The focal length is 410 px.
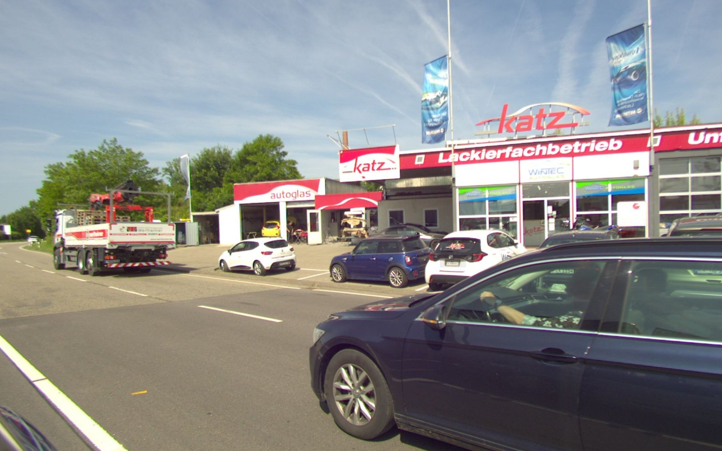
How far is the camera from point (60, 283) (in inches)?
589

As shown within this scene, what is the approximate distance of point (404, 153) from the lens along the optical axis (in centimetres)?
1916

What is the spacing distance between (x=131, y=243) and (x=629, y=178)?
1935 cm

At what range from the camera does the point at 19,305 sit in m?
9.71

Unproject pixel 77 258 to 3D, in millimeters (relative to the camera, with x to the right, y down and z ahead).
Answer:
(-12975, 1497, 19032)

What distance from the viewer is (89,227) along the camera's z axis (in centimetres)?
1733

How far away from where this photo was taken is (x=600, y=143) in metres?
16.7

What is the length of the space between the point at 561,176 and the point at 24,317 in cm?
1785

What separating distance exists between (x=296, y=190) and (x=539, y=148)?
62.4ft

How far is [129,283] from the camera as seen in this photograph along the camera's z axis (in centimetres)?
1471

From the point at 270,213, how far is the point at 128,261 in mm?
26211

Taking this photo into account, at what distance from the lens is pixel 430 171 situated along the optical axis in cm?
2332

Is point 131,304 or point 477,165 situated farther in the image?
point 477,165

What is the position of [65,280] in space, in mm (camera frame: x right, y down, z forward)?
(-11433, 2091, 16073)

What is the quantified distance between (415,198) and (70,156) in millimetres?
44099

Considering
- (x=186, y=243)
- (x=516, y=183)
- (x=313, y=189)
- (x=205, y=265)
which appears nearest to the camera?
(x=186, y=243)

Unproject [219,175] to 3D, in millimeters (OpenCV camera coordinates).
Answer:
(-15636, -5390, 46091)

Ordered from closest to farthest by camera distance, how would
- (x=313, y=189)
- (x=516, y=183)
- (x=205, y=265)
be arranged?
(x=516, y=183) < (x=205, y=265) < (x=313, y=189)

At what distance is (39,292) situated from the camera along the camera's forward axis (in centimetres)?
1236

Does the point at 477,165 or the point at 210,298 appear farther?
the point at 477,165

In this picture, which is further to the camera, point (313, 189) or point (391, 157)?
point (313, 189)

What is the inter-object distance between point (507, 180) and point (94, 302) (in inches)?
608

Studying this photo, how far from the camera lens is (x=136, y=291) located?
12.5 metres
